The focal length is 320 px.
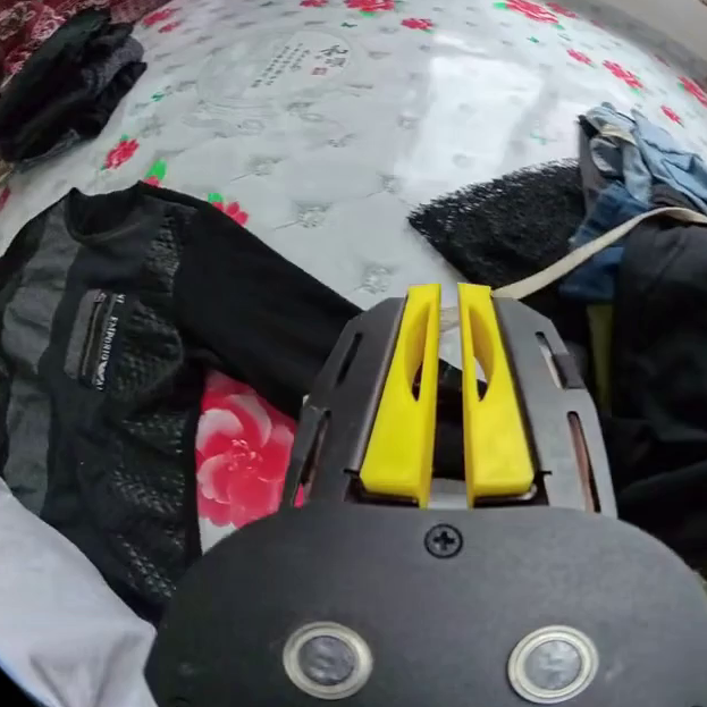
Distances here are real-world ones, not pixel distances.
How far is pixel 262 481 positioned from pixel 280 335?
0.526 ft

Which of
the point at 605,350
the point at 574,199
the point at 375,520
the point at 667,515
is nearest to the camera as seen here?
the point at 375,520

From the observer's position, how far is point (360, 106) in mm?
444

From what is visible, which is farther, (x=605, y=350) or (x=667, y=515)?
(x=605, y=350)

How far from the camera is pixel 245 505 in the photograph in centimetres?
34.0

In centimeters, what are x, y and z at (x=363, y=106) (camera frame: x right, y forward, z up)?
(-0.4, 44.4, 41.5)

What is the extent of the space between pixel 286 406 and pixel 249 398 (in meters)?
0.049

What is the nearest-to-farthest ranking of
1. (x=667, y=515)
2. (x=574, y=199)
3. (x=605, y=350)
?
(x=667, y=515) → (x=605, y=350) → (x=574, y=199)

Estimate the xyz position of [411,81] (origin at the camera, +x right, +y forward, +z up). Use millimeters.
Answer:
(82, 456, 509)

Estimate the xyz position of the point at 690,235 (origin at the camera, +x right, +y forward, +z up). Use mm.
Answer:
(383, 211, 121)

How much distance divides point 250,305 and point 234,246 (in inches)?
3.51

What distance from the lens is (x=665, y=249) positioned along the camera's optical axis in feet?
0.744

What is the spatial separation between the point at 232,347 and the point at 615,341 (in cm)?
42.8

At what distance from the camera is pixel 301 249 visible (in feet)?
1.293

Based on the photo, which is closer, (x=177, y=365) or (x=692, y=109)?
(x=177, y=365)

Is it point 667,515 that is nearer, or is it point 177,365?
point 667,515

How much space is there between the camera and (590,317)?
30.4cm

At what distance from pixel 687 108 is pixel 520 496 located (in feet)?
4.653

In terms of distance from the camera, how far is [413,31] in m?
0.500

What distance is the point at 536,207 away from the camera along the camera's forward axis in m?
0.381

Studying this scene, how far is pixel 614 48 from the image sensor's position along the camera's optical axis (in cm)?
50.7

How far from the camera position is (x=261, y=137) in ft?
1.445

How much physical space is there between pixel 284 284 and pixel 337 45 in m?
0.583
